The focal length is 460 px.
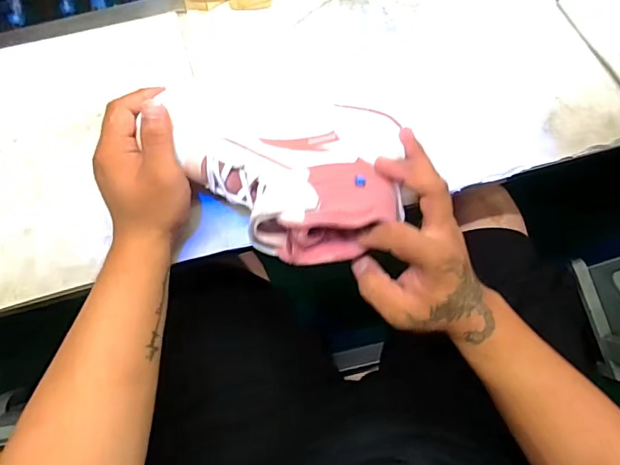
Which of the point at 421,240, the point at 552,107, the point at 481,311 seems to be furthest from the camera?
the point at 552,107

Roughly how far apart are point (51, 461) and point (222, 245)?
202 millimetres

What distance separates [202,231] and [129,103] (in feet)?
0.452

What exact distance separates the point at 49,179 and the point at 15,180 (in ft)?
0.116

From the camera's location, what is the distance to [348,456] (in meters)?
0.475

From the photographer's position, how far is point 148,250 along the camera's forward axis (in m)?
0.408

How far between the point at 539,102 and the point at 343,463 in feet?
1.322

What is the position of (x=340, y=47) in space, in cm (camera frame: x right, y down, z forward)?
(3.3, -19.9, 46.7)

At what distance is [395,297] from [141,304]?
0.207 m

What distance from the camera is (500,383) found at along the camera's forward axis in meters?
0.385

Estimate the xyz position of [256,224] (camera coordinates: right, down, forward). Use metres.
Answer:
(-0.039, -0.009, 0.357)

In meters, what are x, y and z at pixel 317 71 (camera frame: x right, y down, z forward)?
(0.009, -0.172, 0.469)

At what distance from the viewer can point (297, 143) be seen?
1.213ft

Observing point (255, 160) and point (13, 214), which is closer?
point (255, 160)

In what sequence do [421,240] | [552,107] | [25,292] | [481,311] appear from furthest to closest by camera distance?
[25,292] → [552,107] → [481,311] → [421,240]

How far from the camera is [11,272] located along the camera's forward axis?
1.592ft

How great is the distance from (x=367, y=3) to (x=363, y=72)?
8.1cm

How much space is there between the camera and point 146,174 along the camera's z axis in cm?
38.2

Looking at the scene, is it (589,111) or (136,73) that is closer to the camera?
(589,111)

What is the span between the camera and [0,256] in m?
0.489

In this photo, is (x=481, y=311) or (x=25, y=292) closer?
(x=481, y=311)

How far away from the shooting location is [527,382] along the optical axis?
1.231ft

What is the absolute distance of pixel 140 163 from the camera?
386mm
